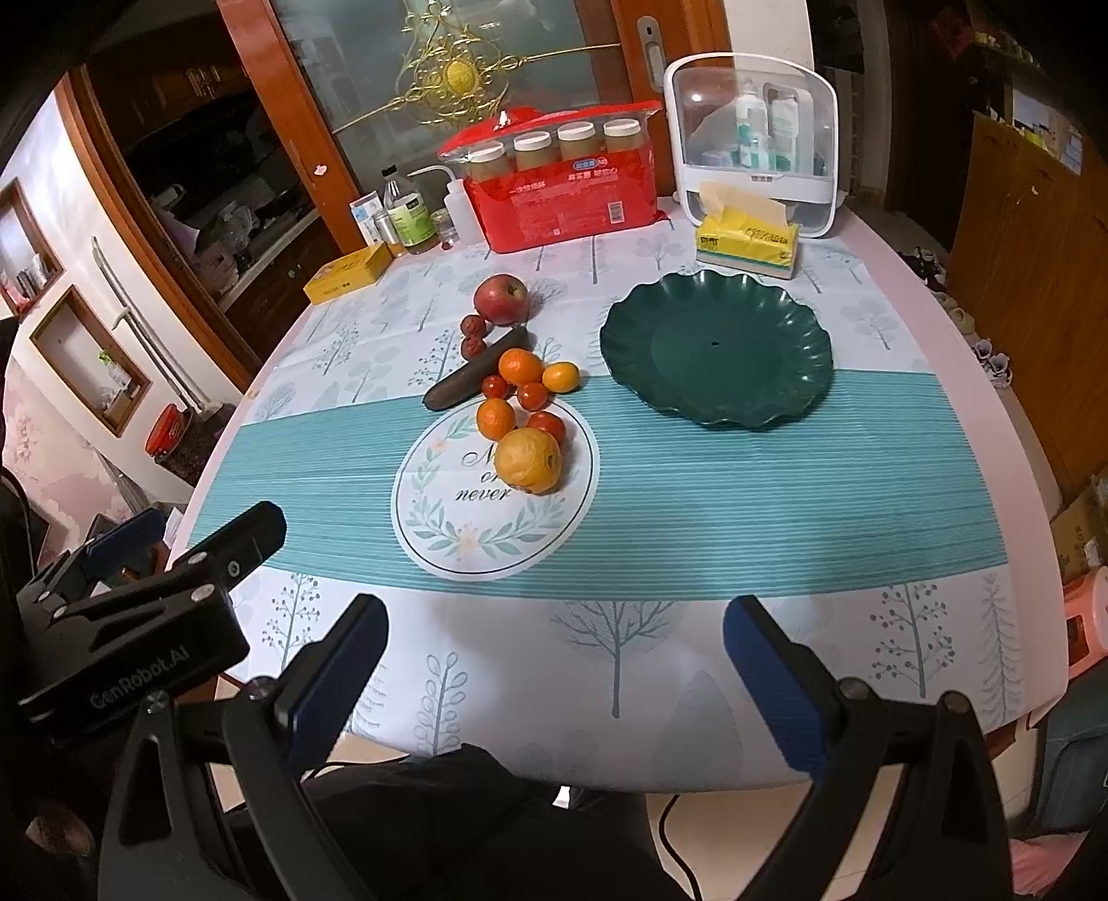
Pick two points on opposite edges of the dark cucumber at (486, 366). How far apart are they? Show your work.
Physical size ≈ 14.1 cm
Edge pixels: (429, 410), (530, 333)
Size in the image = sqrt((530 - 429)^2 + (410 - 333)^2) = 127 px
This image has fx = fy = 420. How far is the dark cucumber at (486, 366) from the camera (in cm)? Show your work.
Distance = focal length * physical size / size in the image = 420 * 14.1 / 127 = 46.6 cm
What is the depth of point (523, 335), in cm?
45.8
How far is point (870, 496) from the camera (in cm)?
28.1
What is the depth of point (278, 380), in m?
0.607
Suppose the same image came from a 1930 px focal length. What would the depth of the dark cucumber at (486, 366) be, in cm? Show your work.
Distance = focal length * physical size / size in the image = 1930 * 14.1 / 127 = 214.3 cm
